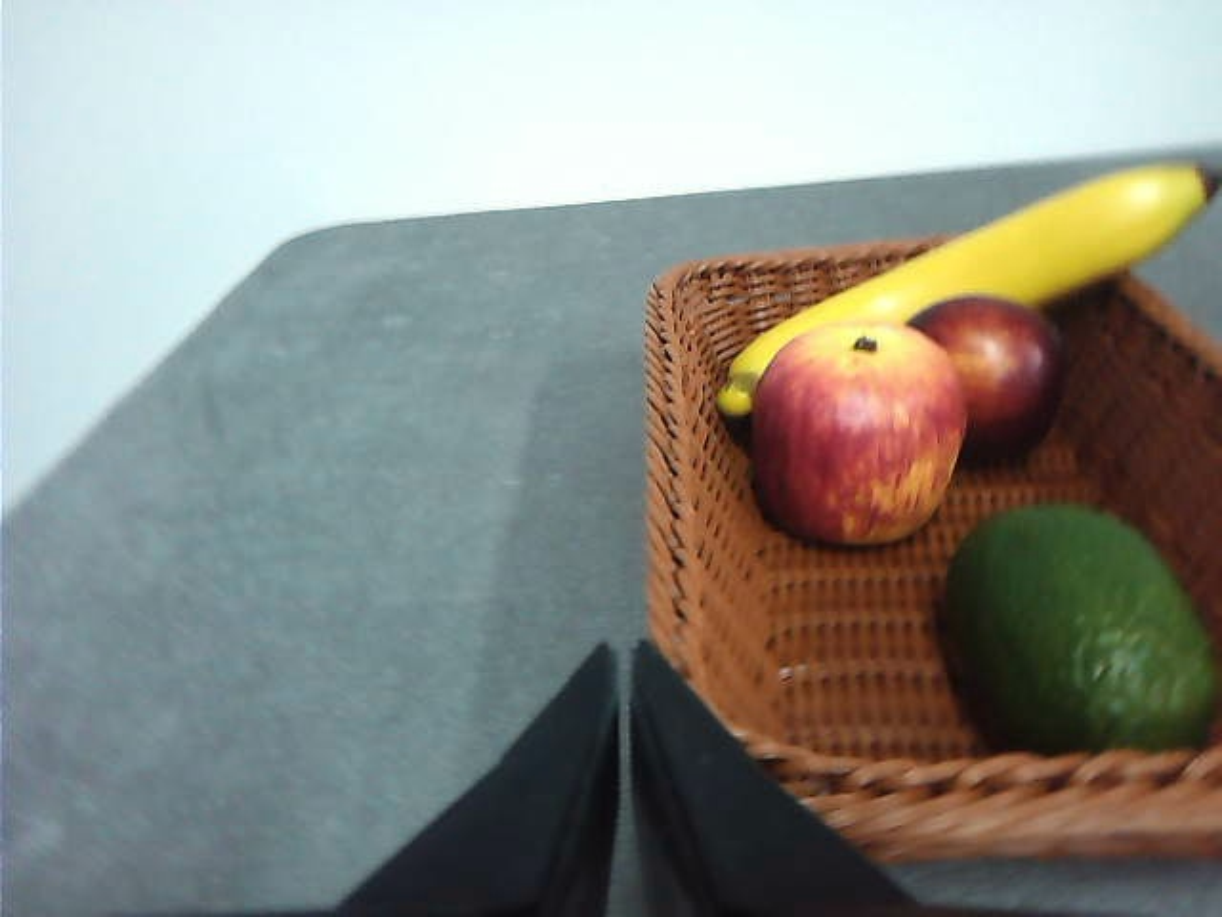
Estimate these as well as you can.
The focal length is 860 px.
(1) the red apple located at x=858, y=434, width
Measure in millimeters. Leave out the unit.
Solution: 67
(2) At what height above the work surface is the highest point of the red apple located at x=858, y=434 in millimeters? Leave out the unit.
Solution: 74
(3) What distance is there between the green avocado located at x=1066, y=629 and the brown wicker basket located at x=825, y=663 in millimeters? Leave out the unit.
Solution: 77
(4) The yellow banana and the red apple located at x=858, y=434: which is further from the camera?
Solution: yellow banana
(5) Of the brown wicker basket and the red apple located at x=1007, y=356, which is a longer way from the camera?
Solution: red apple
